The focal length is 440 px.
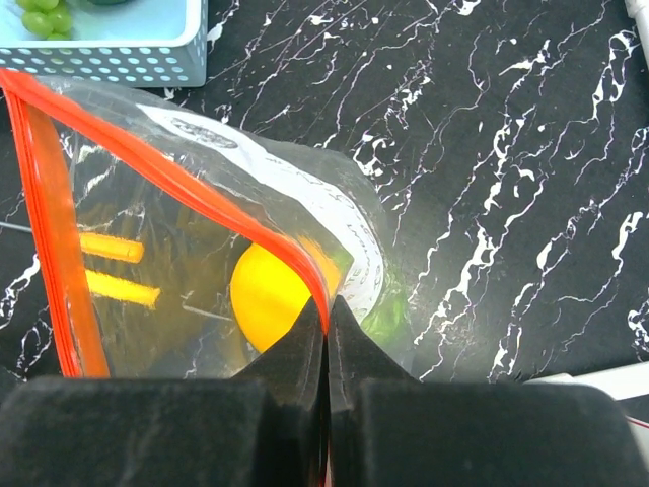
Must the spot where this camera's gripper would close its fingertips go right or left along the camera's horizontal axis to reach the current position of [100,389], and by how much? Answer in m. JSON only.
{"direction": "left", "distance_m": 0.018}

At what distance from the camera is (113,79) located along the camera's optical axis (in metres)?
0.376

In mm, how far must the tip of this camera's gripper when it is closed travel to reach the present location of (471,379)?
285

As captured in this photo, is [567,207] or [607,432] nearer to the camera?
[607,432]

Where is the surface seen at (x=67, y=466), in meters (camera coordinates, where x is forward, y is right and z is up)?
(0.031, -0.018, -0.016)

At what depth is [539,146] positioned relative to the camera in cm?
41.2

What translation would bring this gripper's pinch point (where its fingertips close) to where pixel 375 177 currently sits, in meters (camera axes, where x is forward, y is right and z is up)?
(0.254, 0.046, 0.081)

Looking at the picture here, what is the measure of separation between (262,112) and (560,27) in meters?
0.305

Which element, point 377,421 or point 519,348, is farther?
point 519,348

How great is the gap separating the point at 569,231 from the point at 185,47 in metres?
0.364

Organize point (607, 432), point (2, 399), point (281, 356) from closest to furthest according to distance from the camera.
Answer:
point (607, 432) < point (281, 356) < point (2, 399)

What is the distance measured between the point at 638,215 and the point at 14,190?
0.570 meters

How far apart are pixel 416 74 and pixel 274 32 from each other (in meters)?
0.140

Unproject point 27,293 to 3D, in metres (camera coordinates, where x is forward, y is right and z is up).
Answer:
(0.378, -0.255, -0.043)

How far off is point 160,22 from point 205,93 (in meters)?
0.079

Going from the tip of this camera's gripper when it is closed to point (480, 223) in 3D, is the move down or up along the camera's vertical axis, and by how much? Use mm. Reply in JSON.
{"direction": "up", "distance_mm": 39}

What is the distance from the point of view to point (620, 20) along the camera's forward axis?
16.98 inches

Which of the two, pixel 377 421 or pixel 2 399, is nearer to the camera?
pixel 377 421

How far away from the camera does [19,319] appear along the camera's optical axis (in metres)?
0.375

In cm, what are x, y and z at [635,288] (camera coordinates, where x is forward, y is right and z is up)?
(39.8, 28.8, -4.2)

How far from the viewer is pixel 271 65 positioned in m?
0.412

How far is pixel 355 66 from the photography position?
415 mm

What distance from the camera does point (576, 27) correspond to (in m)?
0.429

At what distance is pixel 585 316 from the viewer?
393 millimetres

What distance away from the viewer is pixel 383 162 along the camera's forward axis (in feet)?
1.326

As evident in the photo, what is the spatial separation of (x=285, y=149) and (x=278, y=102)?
1.83 inches

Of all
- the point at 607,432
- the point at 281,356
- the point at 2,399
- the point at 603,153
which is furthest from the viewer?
the point at 603,153
